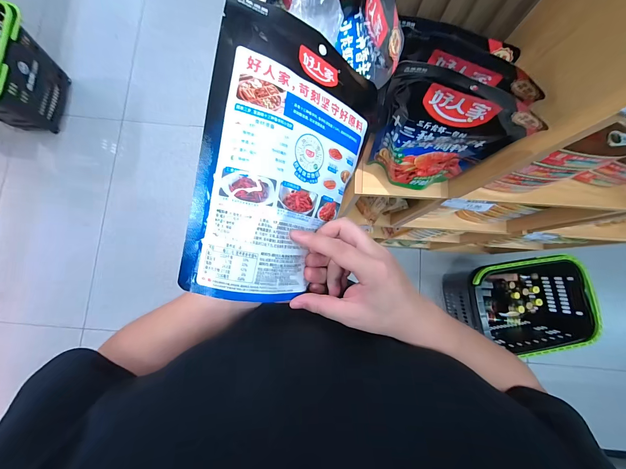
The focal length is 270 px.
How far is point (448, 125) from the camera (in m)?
0.406
